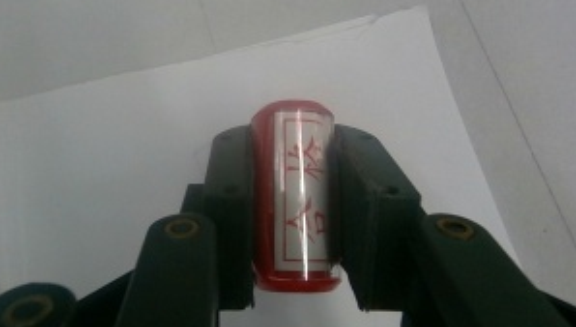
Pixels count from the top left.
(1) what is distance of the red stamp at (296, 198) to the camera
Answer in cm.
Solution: 9.5 centimetres
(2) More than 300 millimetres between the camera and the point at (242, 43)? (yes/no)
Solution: no
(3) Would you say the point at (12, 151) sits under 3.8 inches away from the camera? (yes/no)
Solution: no
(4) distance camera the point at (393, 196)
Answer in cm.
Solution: 7.7 centimetres
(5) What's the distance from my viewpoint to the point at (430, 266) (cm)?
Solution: 6.9 centimetres
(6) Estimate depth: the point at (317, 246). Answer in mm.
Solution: 93 millimetres
